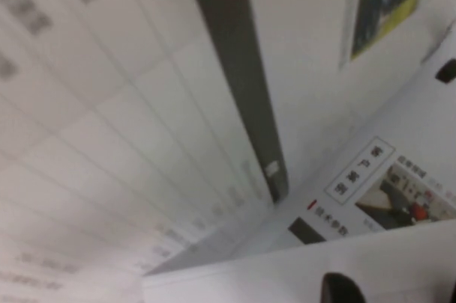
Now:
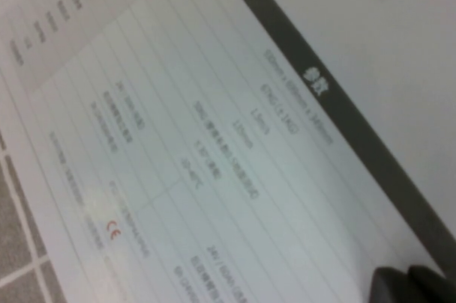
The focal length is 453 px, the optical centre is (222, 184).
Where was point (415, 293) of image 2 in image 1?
on the gripper
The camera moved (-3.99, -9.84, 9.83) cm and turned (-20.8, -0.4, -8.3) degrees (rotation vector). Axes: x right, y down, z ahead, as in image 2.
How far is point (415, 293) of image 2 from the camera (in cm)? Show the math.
Match in image 1: it moves with the camera, so can't triangulate
Depth by eye ≈ 10.2 cm
